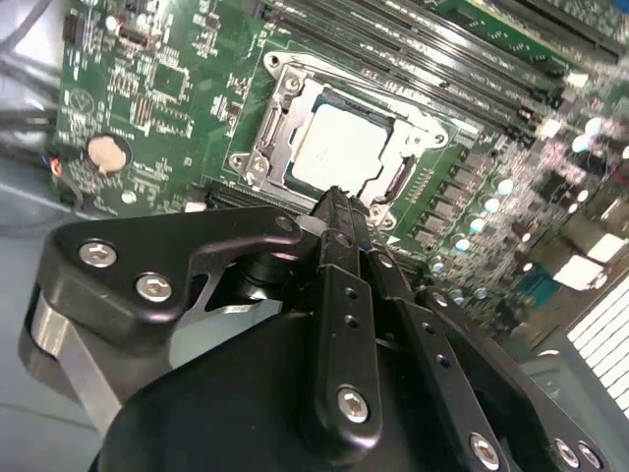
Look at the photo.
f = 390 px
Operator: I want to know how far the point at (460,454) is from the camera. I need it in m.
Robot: 0.062 m.
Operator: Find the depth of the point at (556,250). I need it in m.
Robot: 0.222 m.
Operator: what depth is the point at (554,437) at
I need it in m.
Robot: 0.080 m.
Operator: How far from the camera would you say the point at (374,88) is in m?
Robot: 0.193 m.
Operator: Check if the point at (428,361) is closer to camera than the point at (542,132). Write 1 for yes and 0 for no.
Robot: 1
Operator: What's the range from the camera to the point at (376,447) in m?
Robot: 0.064 m.
